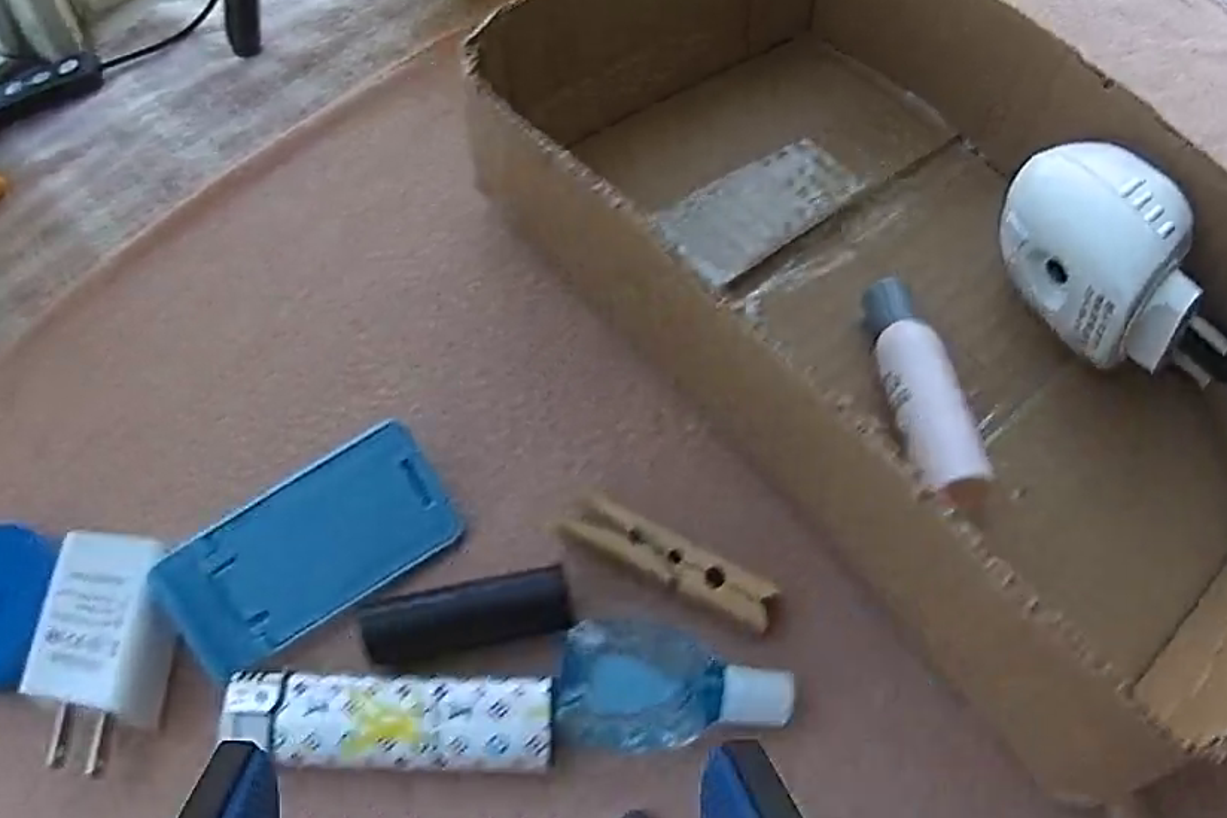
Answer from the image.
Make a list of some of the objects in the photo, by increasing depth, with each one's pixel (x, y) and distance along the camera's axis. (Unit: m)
small clear blue bottle: [624, 687]; 0.211 m
white patterned tube: [362, 721]; 0.212 m
white power adapter: [100, 645]; 0.215 m
black cylindrical tube: [420, 629]; 0.218 m
wooden clothespin: [648, 550]; 0.222 m
blue plastic case: [349, 525]; 0.231 m

